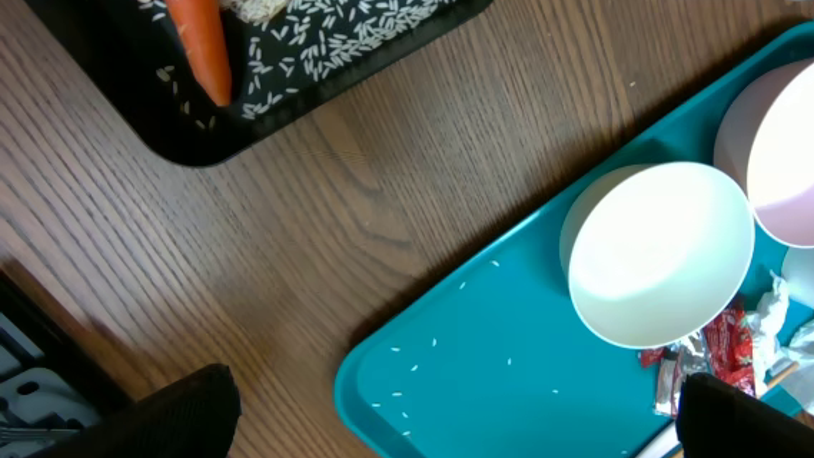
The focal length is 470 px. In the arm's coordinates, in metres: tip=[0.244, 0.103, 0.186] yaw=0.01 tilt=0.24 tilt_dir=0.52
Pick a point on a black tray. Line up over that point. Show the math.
Black tray: at (87, 10)
Spot straight below the gripper: (390, 174)
Gap right in the image ≈ -0.137 m
Gap up in the image ≈ 0.084 m
Image right, in the arm's axes = (cos(yaw), sin(yaw)) = (cos(0.01), sin(0.01)) = (1.000, 0.010)
Image up, in the arm's axes = (-sin(yaw), cos(yaw)) = (-0.010, 1.000)
Move = gap right × image right + gap up × image up = -0.137 × (1.000, 0.010) + 0.084 × (-0.010, 1.000) = (-0.138, 0.083) m
Goal = tip + move = (0.244, 0.103) + (-0.138, 0.083) = (0.106, 0.186) m
Length of the move = √((-0.138)² + 0.083²) = 0.161 m
Lined up to begin with (within 0.02 m)? 0.161 ≥ 0.02, so no
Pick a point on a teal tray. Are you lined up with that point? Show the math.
Teal tray: at (484, 375)
Spot straight below the gripper: (390, 174)
Gap right in the image ≈ 0.061 m
Gap up in the image ≈ -0.148 m
Image right, in the arm's axes = (cos(yaw), sin(yaw)) = (cos(0.01), sin(0.01)) = (1.000, 0.010)
Image up, in the arm's axes = (-sin(yaw), cos(yaw)) = (-0.010, 1.000)
Move = gap right × image right + gap up × image up = 0.061 × (1.000, 0.010) + (-0.148) × (-0.010, 1.000) = (0.062, -0.147) m
Goal = tip + move = (0.244, 0.103) + (0.062, -0.147) = (0.306, -0.044) m
Length of the move = √(0.062² + (-0.147)²) = 0.160 m
Lined up (within 0.02 m)? 0.160 ≥ 0.02, so no
